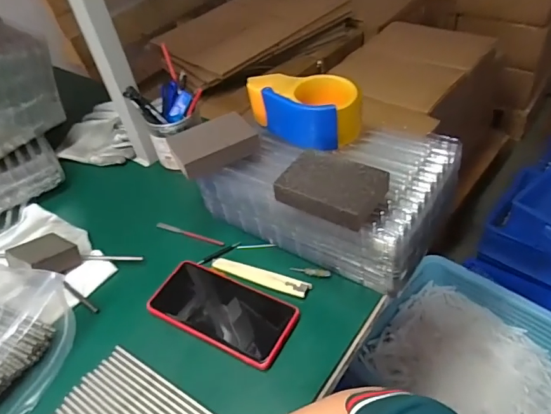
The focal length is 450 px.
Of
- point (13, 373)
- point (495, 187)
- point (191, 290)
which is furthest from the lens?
point (495, 187)

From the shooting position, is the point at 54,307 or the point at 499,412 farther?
the point at 499,412

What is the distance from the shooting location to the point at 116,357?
0.49m

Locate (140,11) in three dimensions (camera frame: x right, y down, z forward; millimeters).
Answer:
(-463, -672, 1551)

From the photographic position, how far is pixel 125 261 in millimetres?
583

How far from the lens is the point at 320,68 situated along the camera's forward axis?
1160 mm

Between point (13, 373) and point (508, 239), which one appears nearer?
point (13, 373)

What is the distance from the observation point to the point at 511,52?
1.45m

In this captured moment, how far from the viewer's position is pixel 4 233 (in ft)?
2.04

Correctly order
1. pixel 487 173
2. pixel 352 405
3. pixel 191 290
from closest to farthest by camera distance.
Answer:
pixel 352 405 < pixel 191 290 < pixel 487 173

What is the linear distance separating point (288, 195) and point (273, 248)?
0.409ft

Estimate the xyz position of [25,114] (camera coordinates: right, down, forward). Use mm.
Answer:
(-363, -134, 657)

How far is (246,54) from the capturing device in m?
1.08

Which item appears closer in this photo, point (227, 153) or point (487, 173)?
point (227, 153)

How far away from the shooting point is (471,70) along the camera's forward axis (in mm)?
1047

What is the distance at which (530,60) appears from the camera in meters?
1.43

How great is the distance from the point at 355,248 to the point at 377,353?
38.4 centimetres

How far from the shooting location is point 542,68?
5.170 feet

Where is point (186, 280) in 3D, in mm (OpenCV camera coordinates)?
(-184, 152, 931)

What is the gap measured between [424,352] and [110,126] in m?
0.66

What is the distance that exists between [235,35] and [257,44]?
6.8cm

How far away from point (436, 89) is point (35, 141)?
2.647 ft

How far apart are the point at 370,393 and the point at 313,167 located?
248 millimetres
